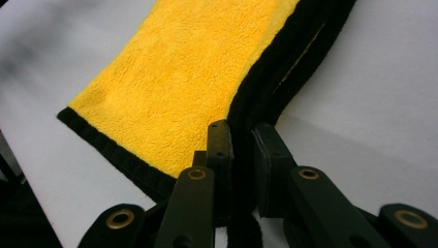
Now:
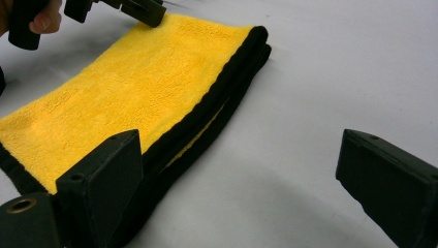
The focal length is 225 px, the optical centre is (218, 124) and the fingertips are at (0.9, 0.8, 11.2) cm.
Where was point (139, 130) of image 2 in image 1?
[231, 81]
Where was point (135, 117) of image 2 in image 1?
[222, 65]
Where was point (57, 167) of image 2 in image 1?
[149, 138]
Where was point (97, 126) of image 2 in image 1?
[178, 85]
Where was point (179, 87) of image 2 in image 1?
[265, 18]
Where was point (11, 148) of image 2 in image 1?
[97, 124]
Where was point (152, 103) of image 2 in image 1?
[237, 45]
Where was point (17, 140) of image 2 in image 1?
[98, 115]
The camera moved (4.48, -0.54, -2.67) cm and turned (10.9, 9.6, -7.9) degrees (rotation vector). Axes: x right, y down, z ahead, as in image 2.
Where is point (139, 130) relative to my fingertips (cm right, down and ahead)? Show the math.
Match in image 1: (231, 81)
Lens distortion: small
With the camera's turn undone = (231, 81) rotated by (-10.9, -9.6, 7.9) degrees = (196, 124)
Disparity in x = 196 - 139 = 57 px
Pixels from centre = 196 - 218 = -22 px
Depth = (focal length * move right - pixels from centre * move ahead) / disparity = (225 * 4.48 - (-22) * (-2.67)) / 57 = (1008 - 58.74) / 57 = 949.26 / 57 = 16.7 cm
Right of the camera = (x - centre x) * depth / focal length = (139 - 218) * 16.7 / 225 = -5.9 cm
Down from the camera = (y - centre y) * depth / focal length = (130 - 124) * 16.7 / 225 = 0.4 cm
Offset = (right, down, depth) - fingertips = (-5.9, 0.4, 16.7) - (0.9, 0.8, 11.2) = (-6.8, -0.4, 5.5) cm
Would closing now pinch that exact spot? no
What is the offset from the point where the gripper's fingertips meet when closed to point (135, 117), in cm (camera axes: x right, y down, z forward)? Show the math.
Match in image 1: (222, 65)
Lens distortion: small
With the camera's turn undone = (222, 65) rotated by (-10.9, -9.6, 7.9) degrees = (190, 107)
Disparity in x = 190 - 135 = 55 px
Pixels from centre = 190 - 218 = -28 px
Depth = (focal length * move right - pixels from centre * move ahead) / disparity = (225 * 4.48 - (-28) * (-2.67)) / 55 = (1008 - 74.76) / 55 = 933.24 / 55 = 17.0 cm
Right of the camera = (x - centre x) * depth / focal length = (135 - 218) * 17.0 / 225 = -6.3 cm
Down from the camera = (y - centre y) * depth / focal length = (117 - 124) * 17.0 / 225 = -0.5 cm
Offset = (right, down, depth) - fingertips = (-6.3, -0.5, 17.0) - (0.9, 0.8, 11.2) = (-7.2, -1.3, 5.8) cm
Would closing now pinch that exact spot? no
